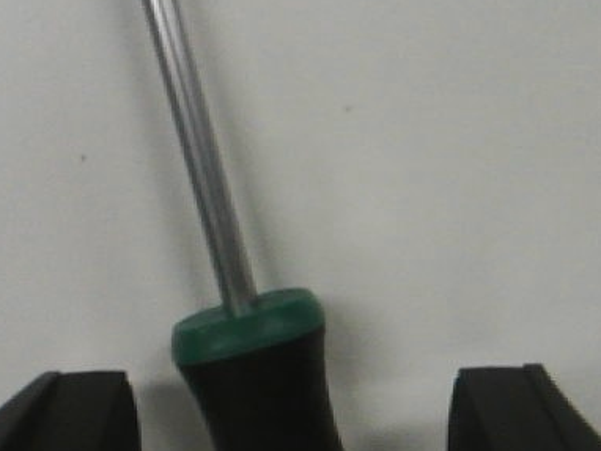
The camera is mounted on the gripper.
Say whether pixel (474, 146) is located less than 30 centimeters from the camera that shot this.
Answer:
Yep
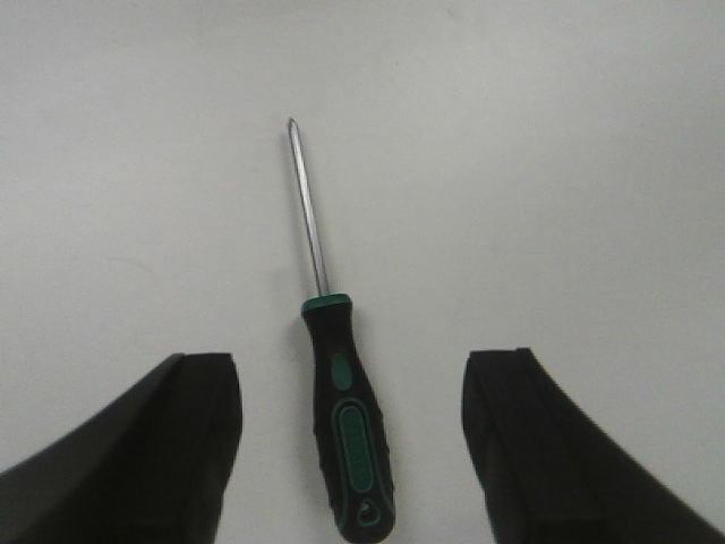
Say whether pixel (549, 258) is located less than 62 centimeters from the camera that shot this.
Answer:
Yep
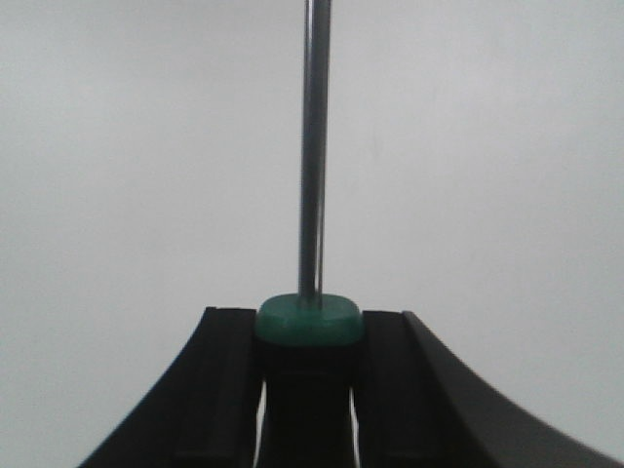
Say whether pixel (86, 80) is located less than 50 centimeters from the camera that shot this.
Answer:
Yep
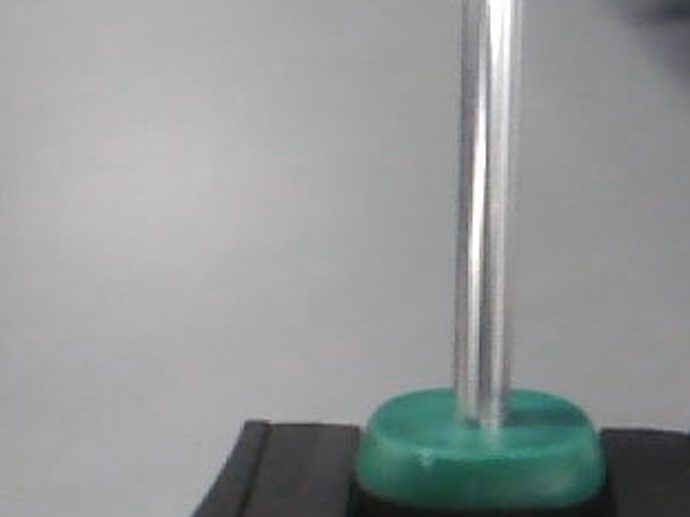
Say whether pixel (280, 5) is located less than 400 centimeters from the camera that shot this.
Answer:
Yep
